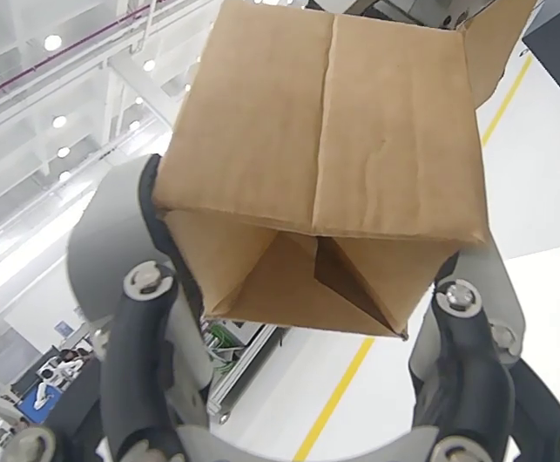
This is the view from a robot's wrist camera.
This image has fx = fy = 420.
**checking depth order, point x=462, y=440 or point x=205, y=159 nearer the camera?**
point x=462, y=440

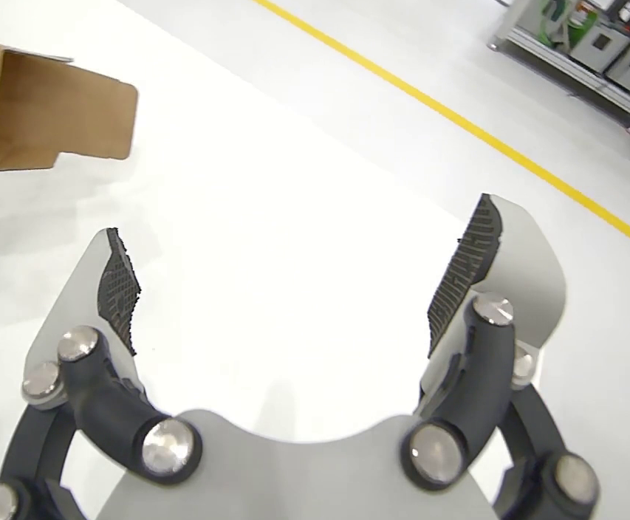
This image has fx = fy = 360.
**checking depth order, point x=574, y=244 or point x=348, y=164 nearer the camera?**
point x=348, y=164

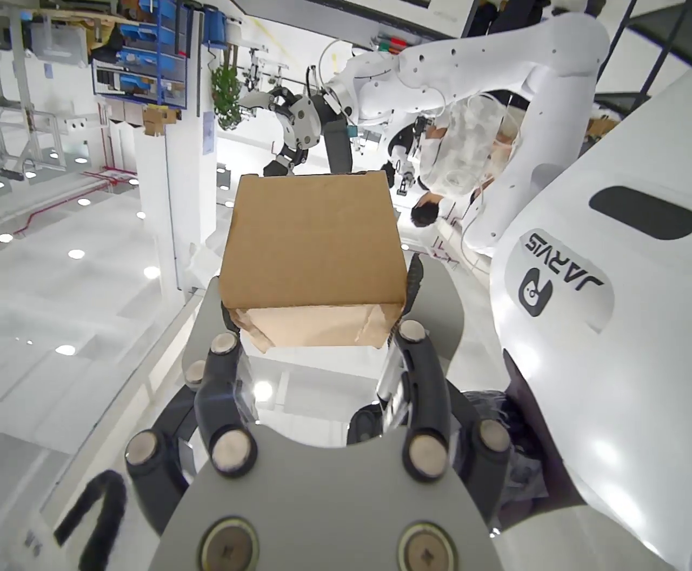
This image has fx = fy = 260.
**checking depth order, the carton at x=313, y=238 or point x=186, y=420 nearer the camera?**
point x=186, y=420

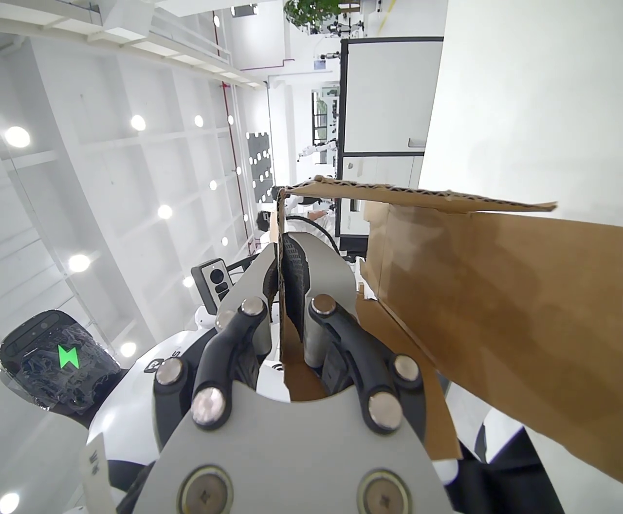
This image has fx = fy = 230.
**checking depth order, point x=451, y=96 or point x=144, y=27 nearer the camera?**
point x=451, y=96

